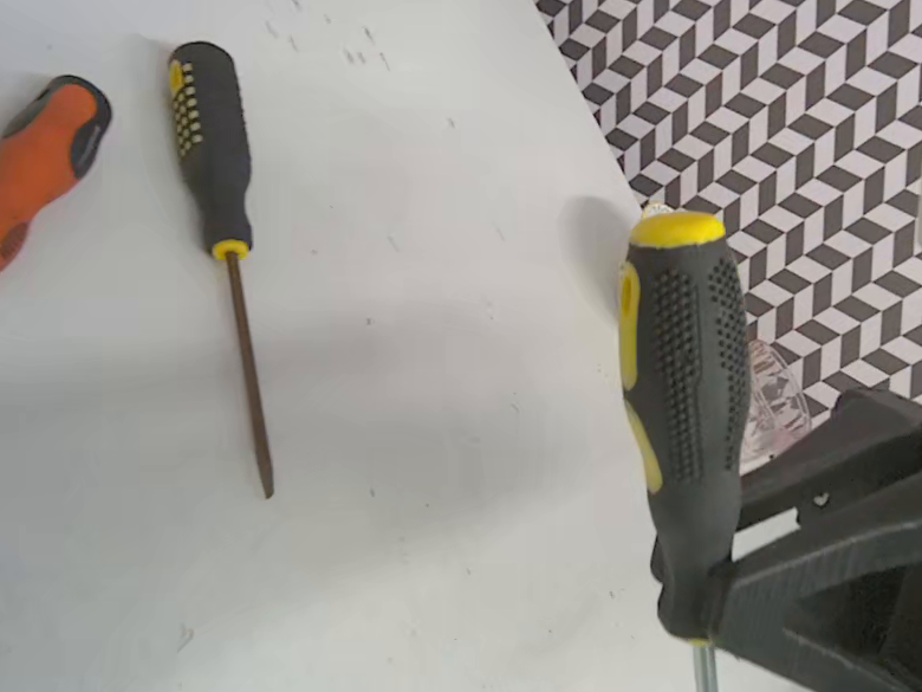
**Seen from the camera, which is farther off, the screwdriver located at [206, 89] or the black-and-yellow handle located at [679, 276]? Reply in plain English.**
The screwdriver, I'd say.

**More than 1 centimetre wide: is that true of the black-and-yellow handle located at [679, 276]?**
yep

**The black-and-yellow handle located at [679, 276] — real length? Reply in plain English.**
I'd say 8.7 centimetres.

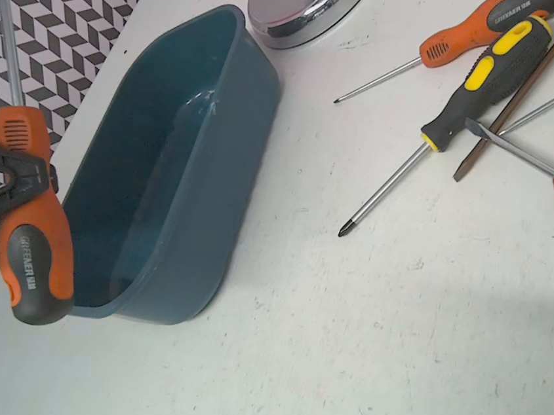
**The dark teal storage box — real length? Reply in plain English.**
I'd say 23.2 centimetres.

